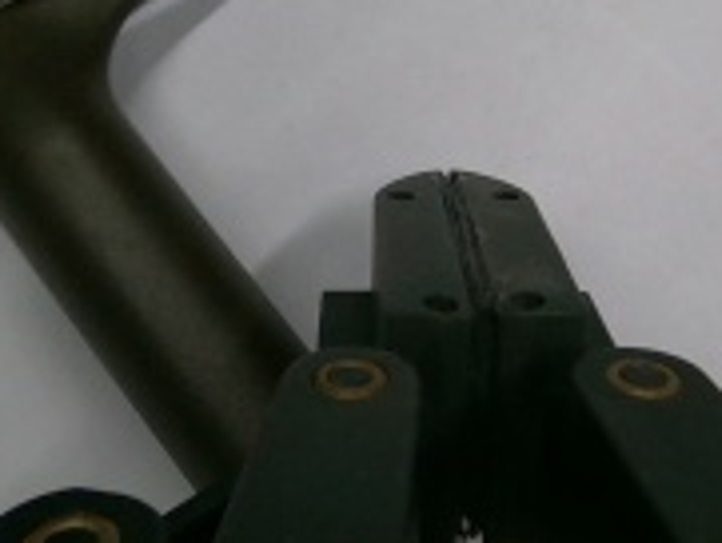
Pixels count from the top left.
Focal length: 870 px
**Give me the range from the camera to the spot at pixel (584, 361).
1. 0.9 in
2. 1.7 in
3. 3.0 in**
3

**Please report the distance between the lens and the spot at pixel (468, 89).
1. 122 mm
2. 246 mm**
1

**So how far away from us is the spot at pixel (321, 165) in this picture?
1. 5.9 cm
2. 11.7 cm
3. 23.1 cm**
2

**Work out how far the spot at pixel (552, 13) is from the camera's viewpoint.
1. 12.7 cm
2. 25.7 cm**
1

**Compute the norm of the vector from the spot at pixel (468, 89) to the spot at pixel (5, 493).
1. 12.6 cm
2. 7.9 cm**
2

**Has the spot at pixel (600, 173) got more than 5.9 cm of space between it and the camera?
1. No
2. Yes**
2

